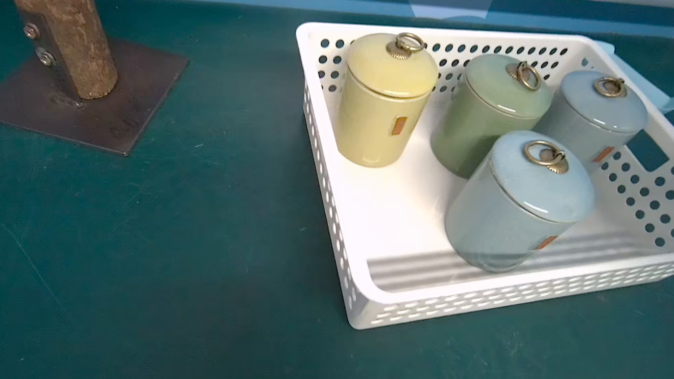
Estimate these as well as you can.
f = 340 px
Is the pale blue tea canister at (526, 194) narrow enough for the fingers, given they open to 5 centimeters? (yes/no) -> No
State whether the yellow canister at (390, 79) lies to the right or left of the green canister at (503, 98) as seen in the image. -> Left
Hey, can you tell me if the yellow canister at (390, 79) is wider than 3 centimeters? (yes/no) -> Yes
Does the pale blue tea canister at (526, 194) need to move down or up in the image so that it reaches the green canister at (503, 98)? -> Up
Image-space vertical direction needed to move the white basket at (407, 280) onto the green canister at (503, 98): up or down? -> Up
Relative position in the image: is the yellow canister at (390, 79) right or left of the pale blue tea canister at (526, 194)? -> Left
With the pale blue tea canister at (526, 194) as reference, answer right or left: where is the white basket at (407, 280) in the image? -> Left
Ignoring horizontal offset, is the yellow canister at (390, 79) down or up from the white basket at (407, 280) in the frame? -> Up
